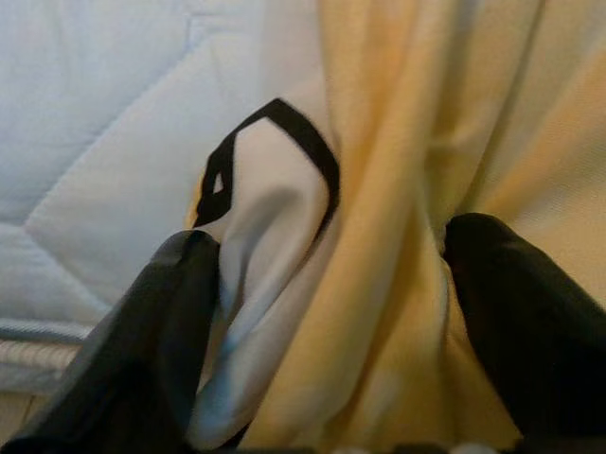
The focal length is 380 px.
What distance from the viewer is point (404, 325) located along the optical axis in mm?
81

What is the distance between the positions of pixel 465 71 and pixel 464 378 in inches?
2.55

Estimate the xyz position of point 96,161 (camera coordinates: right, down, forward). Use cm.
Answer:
(-5.3, -1.8, 10.0)

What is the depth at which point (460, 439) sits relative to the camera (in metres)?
0.083

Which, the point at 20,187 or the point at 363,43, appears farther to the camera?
the point at 20,187

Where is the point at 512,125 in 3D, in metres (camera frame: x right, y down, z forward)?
(0.050, -0.024, 0.089)

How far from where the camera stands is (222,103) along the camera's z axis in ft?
0.310

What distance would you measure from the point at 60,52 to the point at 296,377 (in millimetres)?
102

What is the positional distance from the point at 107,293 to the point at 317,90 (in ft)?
0.265

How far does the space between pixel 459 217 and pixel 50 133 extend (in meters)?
0.108

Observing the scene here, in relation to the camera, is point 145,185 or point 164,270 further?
point 145,185

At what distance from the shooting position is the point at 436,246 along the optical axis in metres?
0.094

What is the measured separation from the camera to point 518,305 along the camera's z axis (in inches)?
2.74

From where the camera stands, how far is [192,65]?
0.318 feet

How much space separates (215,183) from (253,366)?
0.134 ft

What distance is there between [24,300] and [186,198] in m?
0.066

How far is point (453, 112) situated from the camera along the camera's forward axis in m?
0.081

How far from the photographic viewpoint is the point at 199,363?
7.7 cm

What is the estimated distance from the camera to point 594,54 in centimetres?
8.5

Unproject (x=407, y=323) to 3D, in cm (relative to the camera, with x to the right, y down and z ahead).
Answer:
(2.2, 2.0, 8.1)

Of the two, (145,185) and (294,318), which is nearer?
(294,318)
